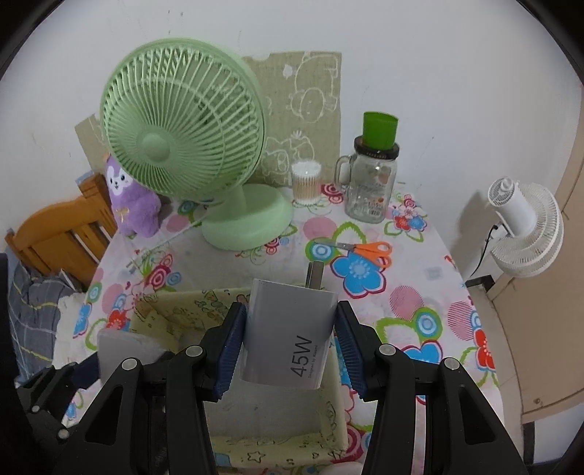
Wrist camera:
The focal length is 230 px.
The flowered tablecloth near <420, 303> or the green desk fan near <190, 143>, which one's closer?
The green desk fan is closer.
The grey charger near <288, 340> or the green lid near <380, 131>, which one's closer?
The grey charger is closer.
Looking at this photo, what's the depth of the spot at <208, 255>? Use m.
Roughly 0.365m from the viewpoint.
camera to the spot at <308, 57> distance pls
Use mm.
Looks like 281mm.
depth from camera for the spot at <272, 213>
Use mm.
Approximately 390mm.
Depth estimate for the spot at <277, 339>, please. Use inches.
Looks like 4.1in.
